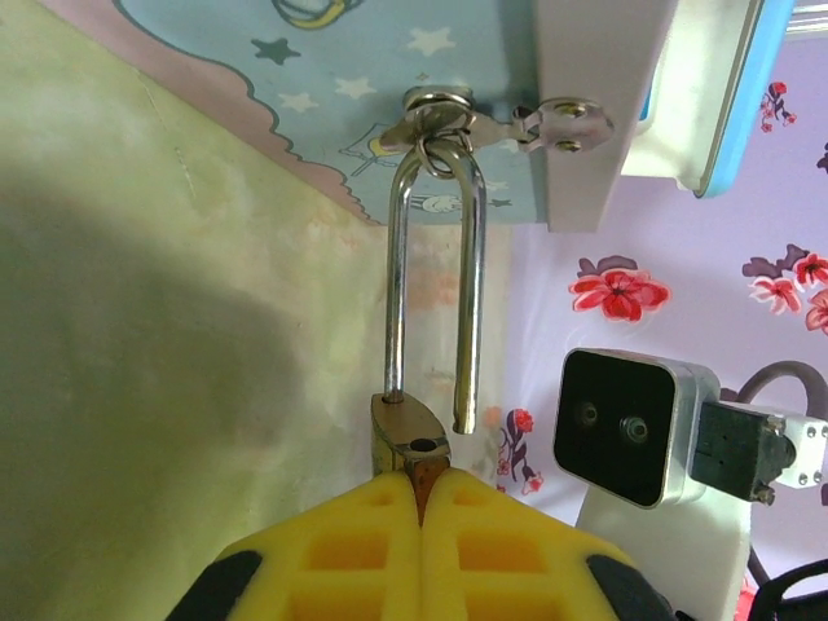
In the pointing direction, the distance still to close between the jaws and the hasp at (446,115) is 11 mm.
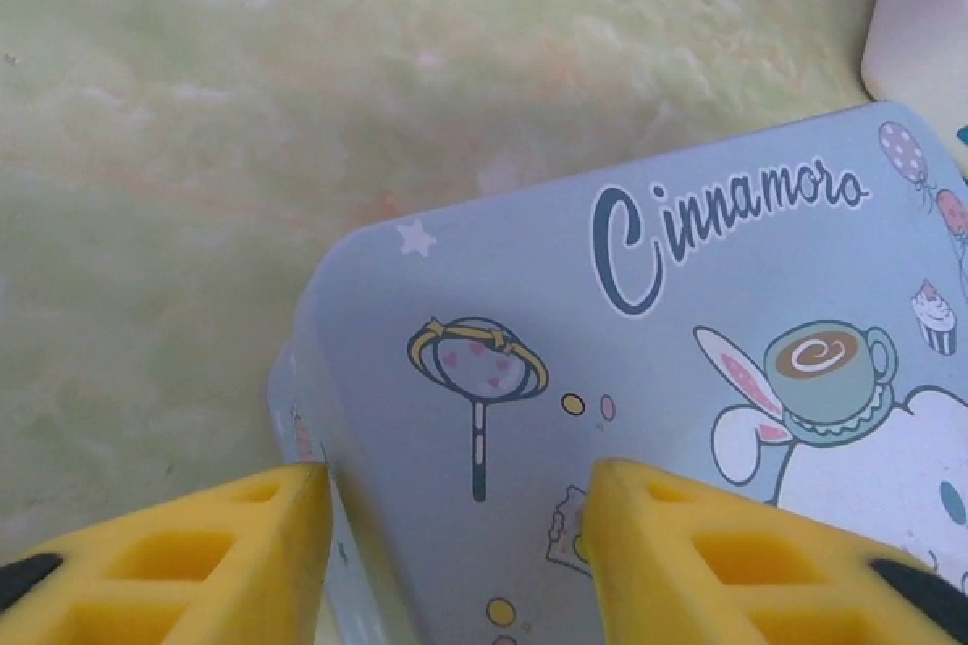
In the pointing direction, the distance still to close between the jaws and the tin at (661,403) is 11 mm.
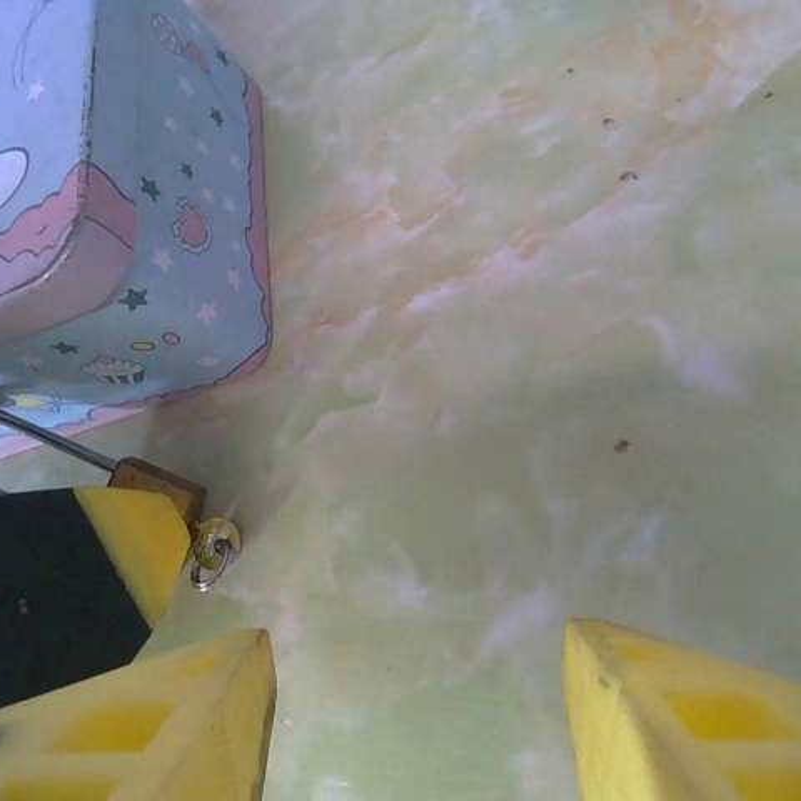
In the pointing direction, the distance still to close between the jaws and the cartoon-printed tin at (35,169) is 95 mm.
